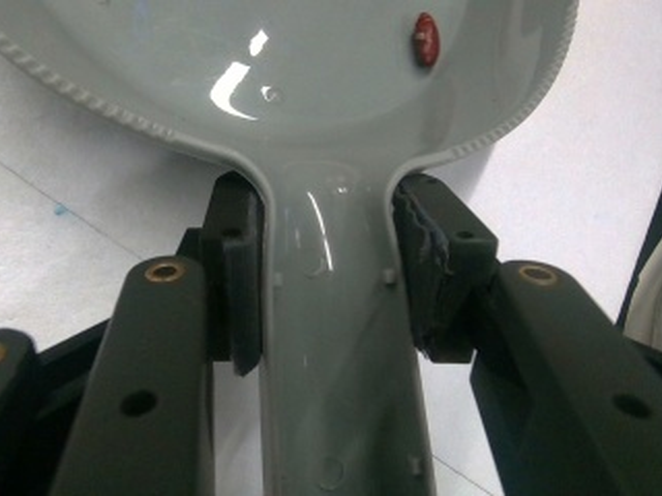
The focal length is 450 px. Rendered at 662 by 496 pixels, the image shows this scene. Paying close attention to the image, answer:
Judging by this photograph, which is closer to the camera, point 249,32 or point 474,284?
point 474,284

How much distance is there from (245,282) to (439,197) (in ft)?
0.137

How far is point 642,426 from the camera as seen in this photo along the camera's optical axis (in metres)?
0.051

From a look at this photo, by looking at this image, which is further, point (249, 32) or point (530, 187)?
point (530, 187)

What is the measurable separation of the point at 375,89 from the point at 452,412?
95mm

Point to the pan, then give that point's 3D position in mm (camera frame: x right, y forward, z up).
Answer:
[292,71], at (-11, 123, 49)

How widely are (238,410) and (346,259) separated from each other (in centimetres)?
4.8

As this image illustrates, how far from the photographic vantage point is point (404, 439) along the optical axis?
7.7cm

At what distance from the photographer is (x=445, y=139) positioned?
11.2 centimetres

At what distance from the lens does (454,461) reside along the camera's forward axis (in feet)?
0.414

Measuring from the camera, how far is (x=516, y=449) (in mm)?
66

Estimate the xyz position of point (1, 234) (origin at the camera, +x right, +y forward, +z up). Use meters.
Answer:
(-0.076, 0.097, 0.003)

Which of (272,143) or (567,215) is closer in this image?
(272,143)

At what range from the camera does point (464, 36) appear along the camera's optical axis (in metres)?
0.142

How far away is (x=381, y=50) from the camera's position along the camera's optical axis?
13.6 centimetres

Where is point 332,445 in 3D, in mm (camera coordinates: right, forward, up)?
(0, 77, -34)

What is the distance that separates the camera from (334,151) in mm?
113

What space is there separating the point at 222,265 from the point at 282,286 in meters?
0.017
